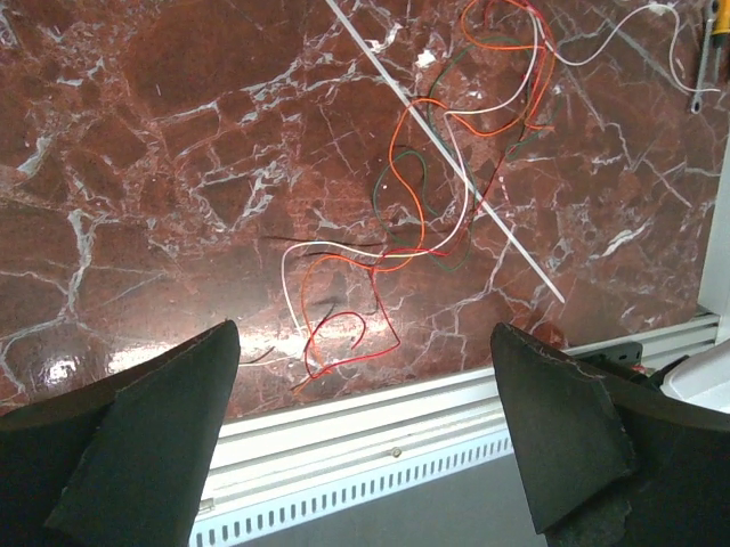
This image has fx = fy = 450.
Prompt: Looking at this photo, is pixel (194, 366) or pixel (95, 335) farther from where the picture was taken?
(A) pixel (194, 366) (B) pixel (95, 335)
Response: B

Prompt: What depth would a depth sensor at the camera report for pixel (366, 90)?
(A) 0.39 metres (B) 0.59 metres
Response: A

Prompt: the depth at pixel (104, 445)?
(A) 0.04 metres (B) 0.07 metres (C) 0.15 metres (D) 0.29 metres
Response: B

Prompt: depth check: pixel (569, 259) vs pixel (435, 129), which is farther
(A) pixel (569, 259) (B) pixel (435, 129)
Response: A

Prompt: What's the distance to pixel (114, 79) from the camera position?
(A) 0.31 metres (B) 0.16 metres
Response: A

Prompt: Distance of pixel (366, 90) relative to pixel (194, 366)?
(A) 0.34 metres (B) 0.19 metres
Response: A

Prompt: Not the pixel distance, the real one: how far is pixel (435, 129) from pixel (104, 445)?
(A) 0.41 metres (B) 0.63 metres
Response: A

